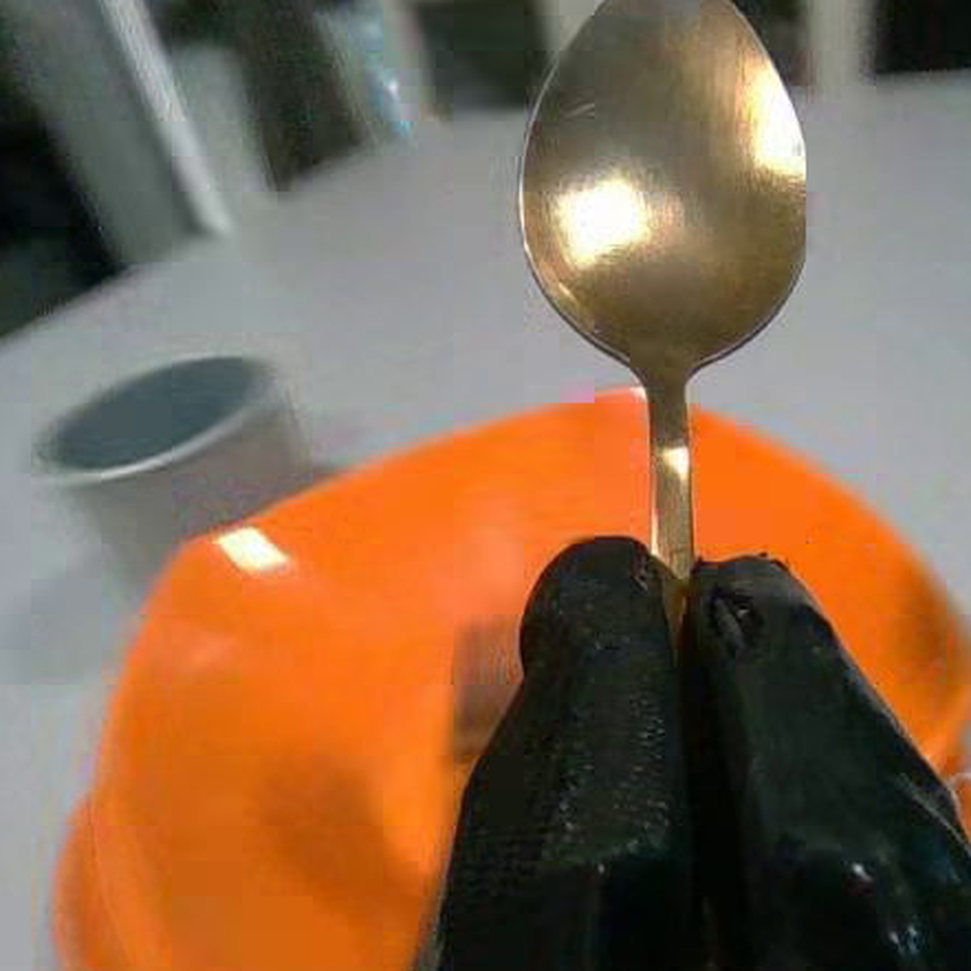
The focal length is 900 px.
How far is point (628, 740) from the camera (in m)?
0.063
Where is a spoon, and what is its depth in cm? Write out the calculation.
Pixel: (661, 190)
Opposite edges: (536, 278), (798, 278)
Size in pixels = 798 − 536 = 262 px
True size ≈ 3.4 cm
Depth = focal length × true size / size in pixels = 900 × 3.4 / 262 = 11.7 cm
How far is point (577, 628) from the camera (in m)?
0.077
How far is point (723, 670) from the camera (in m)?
0.073
